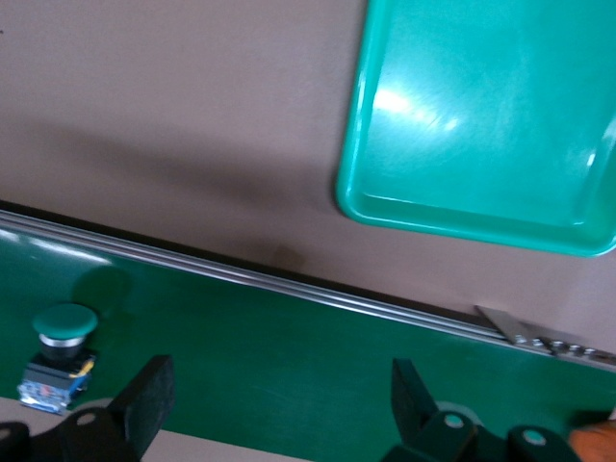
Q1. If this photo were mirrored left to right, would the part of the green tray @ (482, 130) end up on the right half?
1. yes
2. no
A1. 2

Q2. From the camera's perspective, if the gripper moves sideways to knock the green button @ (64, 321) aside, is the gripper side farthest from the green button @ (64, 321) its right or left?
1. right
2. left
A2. 1

